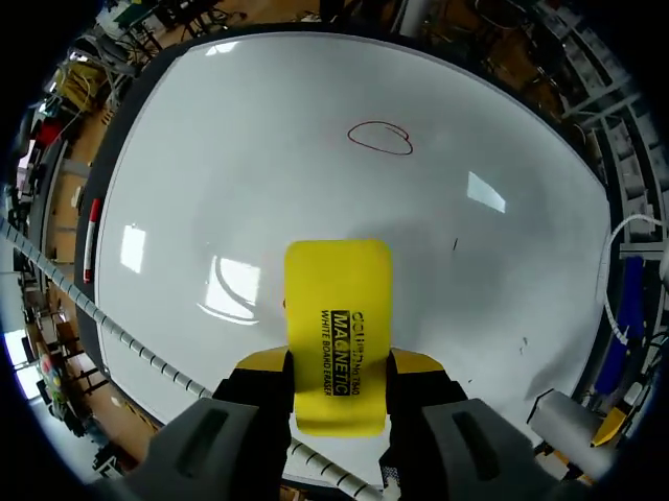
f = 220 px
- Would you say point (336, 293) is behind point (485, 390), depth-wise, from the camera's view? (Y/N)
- N.
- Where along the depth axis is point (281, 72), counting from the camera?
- Roughly 17.6 cm from the viewpoint.
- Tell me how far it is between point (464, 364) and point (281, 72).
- About 36.5 cm apart.
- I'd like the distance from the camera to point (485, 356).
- It's about 17.4 cm away.
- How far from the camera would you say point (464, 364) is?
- It's roughly 17.5 cm from the lens.
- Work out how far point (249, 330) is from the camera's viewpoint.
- It's about 17.5 cm away.
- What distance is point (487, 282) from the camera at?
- That's 17.5 cm.
